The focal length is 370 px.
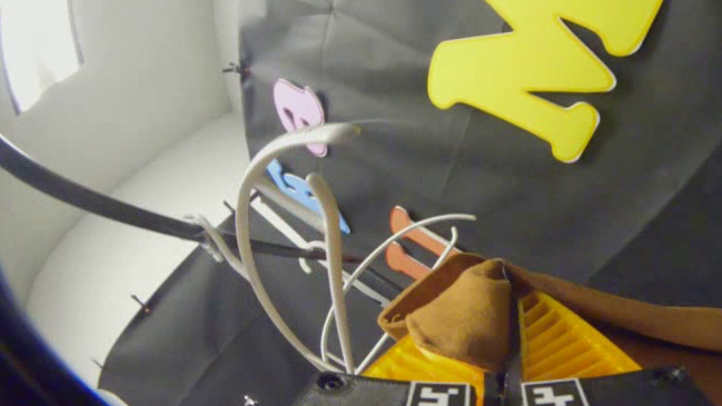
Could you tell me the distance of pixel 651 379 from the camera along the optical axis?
0.182 ft

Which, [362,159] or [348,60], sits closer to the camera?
[348,60]

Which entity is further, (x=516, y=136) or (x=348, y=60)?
(x=348, y=60)

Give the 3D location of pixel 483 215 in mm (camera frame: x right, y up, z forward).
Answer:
(233, -30, 660)

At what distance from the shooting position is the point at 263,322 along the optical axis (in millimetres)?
1476

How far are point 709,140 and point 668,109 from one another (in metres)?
0.082

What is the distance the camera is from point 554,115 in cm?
44.2

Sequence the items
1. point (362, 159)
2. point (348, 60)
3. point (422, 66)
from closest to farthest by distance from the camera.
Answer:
point (422, 66) → point (348, 60) → point (362, 159)

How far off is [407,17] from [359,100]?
241 millimetres

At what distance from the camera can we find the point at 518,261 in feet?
2.172

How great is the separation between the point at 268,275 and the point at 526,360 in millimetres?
1286

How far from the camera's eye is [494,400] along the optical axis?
0.247 feet

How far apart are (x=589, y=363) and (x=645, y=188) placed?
0.485 m

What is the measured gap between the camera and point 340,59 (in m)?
0.734

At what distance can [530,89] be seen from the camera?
0.444 metres

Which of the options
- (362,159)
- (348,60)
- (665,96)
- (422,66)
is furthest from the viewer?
(362,159)

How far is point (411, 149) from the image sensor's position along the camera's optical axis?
696 millimetres

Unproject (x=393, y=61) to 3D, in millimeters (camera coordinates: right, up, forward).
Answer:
(48, 293, 615)

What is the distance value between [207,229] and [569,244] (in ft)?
1.850

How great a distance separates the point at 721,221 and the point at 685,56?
1.013 feet

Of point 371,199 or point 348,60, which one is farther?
point 371,199

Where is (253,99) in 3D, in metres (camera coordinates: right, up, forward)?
(-0.399, 0.372, 1.167)

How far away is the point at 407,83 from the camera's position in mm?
612
